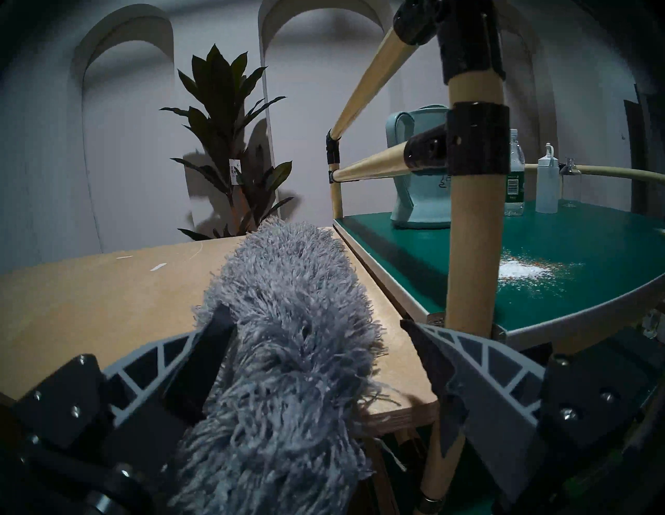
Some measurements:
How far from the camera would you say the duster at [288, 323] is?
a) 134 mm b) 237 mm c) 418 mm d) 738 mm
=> a
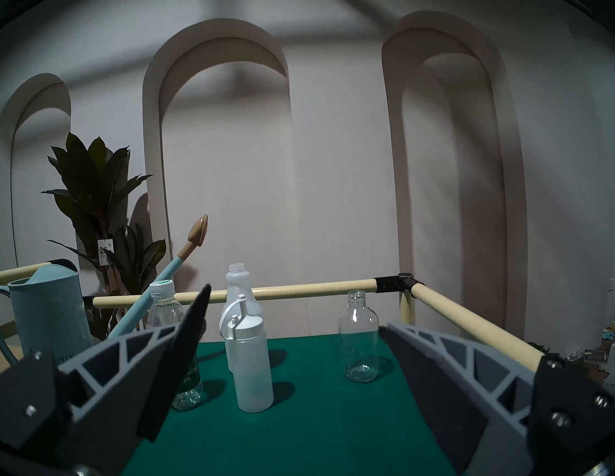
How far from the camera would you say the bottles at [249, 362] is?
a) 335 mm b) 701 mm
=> a
